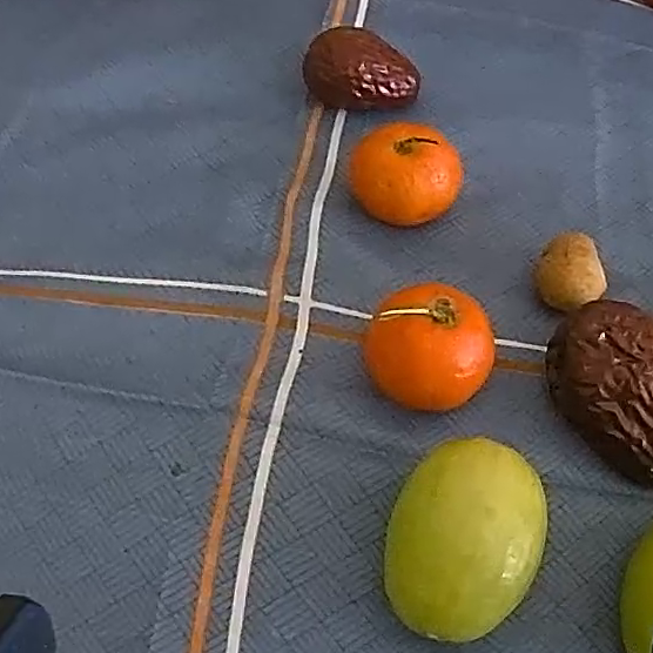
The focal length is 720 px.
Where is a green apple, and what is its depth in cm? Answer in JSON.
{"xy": [468, 525], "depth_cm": 15.8}
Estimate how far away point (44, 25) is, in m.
0.291
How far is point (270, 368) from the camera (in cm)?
21.1
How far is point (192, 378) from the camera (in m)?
0.208
